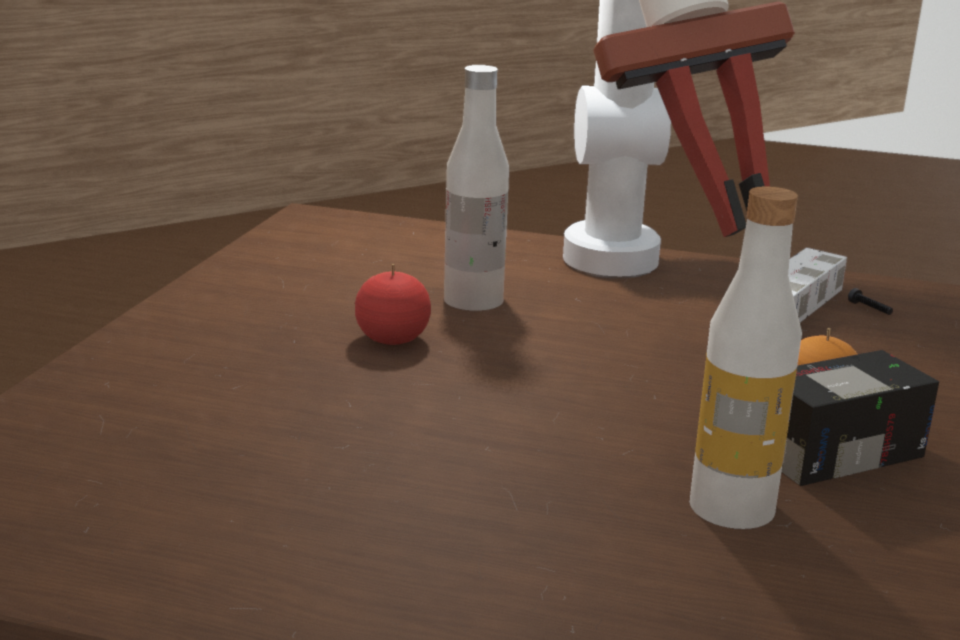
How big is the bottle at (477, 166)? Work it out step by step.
True span: about 23.4 cm
Endpoints: (472, 309), (481, 66)
Span in pixels = sqrt((481 - 472)^2 + (309 - 66)^2) = 243 px
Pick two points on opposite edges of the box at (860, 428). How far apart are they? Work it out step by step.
True span: about 8.9 cm
Endpoints: (846, 356), (868, 469)
Span in pixels = sqrt((868 - 846)^2 + (469 - 356)^2) = 115 px
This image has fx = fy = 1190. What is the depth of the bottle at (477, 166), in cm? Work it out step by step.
Distance = focal length * true span / span in pixels = 1190 * 23.4 / 243 = 114.6 cm
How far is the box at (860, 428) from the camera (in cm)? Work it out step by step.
Distance = focal length * true span / span in pixels = 1190 * 8.9 / 115 = 92.1 cm
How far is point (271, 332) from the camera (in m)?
1.105
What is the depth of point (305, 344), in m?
1.083
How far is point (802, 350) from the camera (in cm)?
97.6
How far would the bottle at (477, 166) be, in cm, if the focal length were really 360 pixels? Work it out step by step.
Distance = focal length * true span / span in pixels = 360 * 23.4 / 243 = 34.7 cm
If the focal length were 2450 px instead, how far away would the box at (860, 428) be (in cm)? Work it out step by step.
Distance = focal length * true span / span in pixels = 2450 * 8.9 / 115 = 189.6 cm
